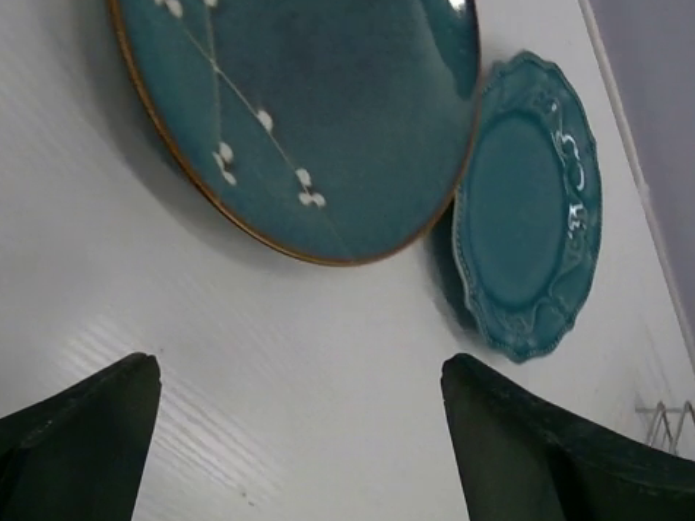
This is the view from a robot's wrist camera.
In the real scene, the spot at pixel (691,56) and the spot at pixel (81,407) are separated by 22.4 inches, point to point.
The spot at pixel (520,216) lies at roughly 16.1 inches from the camera.
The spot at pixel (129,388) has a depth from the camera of 5.1 inches.
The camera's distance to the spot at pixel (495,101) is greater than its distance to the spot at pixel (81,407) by 10.3 inches.
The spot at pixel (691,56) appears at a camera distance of 20.1 inches.
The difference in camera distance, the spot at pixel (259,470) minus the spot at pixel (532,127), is -6.2 inches.
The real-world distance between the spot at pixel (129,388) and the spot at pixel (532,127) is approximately 14.2 inches.
